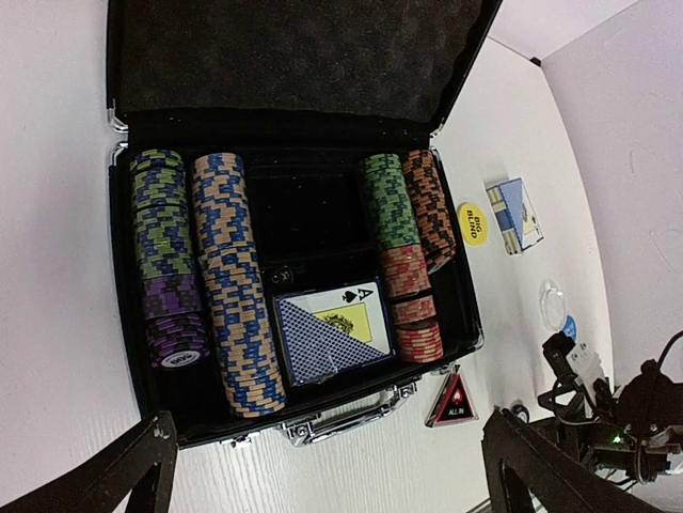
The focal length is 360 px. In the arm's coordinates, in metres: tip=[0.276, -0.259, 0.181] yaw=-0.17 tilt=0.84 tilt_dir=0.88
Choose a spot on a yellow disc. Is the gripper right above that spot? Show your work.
Yellow disc: at (471, 216)
Spot straight below the gripper: (220, 383)
Gap right in the picture ≈ 0.272 m
Gap up in the picture ≈ 0.169 m
Picture right, in the arm's axes = (cos(yaw), sin(yaw)) = (cos(-0.17), sin(-0.17)) = (0.986, -0.169)
Picture up, in the arm's axes = (-sin(yaw), cos(yaw)) = (0.169, 0.986)
Move = gap right × picture right + gap up × picture up = 0.272 × (0.986, -0.169) + 0.169 × (0.169, 0.986) = (0.297, 0.121) m
Goal = tip + move = (0.276, -0.259) + (0.297, 0.121) = (0.573, -0.138) m
Distance to move = √(0.297² + 0.121²) = 0.321 m
Lined up (within 0.02 m)? 0.321 ≥ 0.02, so no
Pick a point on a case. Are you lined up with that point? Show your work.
Case: at (304, 88)
Spot straight below the gripper: (220, 383)
Gap right in the picture ≈ 0.040 m
Gap up in the picture ≈ 0.218 m
Picture right, in the arm's axes = (cos(yaw), sin(yaw)) = (cos(-0.17), sin(-0.17)) = (0.986, -0.169)
Picture up, in the arm's axes = (-sin(yaw), cos(yaw)) = (0.169, 0.986)
Move = gap right × picture right + gap up × picture up = 0.040 × (0.986, -0.169) + 0.218 × (0.169, 0.986) = (0.076, 0.208) m
Goal = tip + move = (0.276, -0.259) + (0.076, 0.208) = (0.352, -0.051) m
Distance to move = √(0.076² + 0.208²) = 0.221 m
Lined up (within 0.02 m)? 0.221 ≥ 0.02, so no
